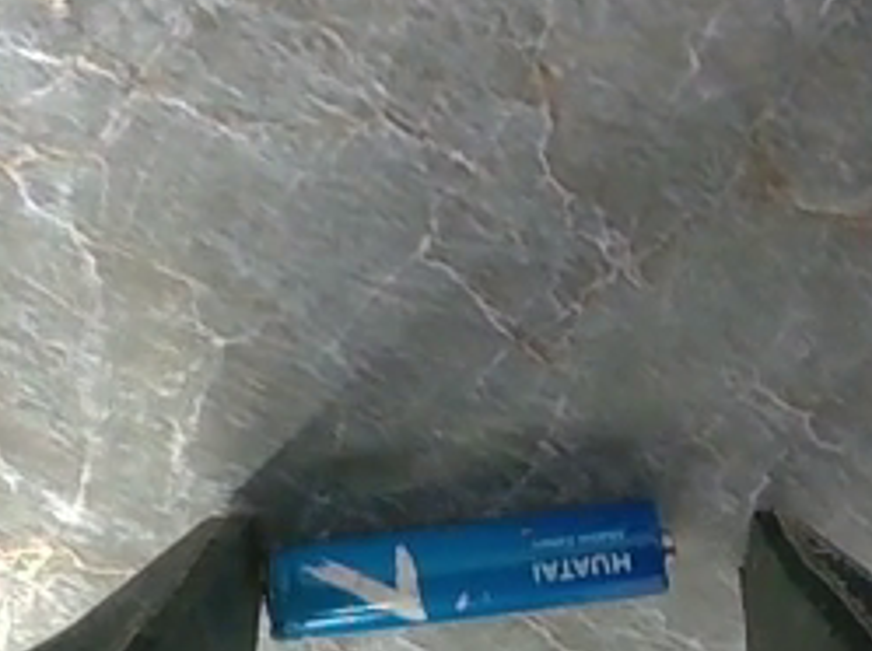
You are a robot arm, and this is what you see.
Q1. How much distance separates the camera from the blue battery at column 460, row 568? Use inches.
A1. ~5.7 in

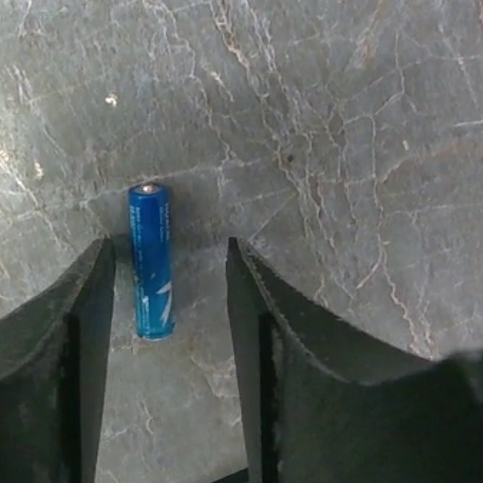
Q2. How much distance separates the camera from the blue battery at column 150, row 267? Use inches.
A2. ~5.8 in

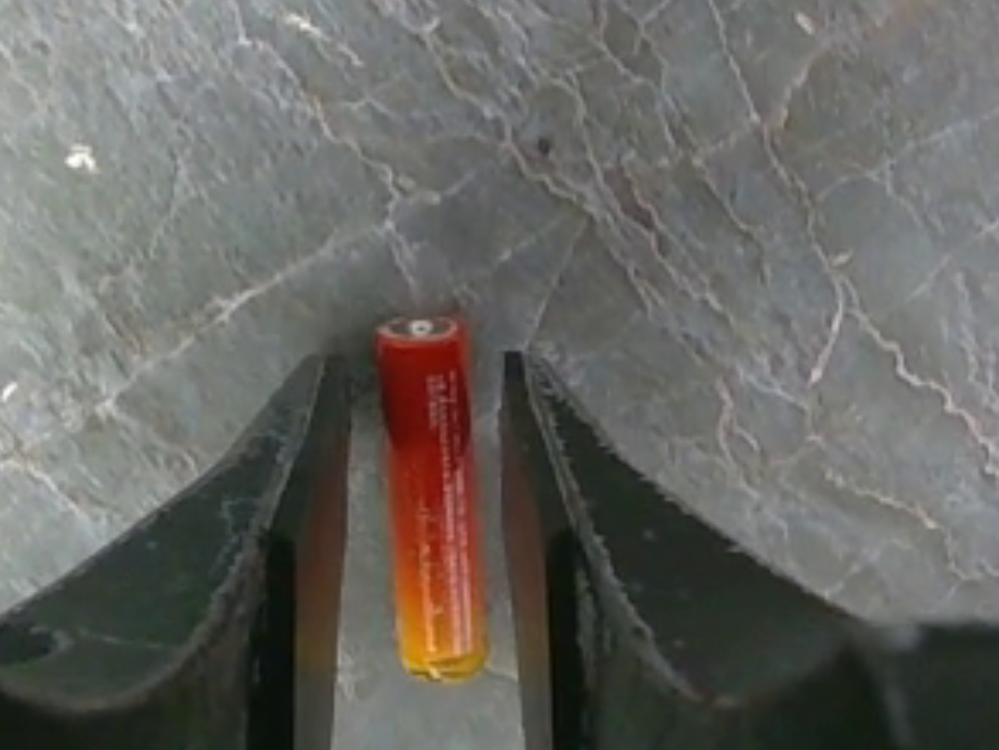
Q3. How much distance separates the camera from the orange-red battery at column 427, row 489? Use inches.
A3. ~5.9 in

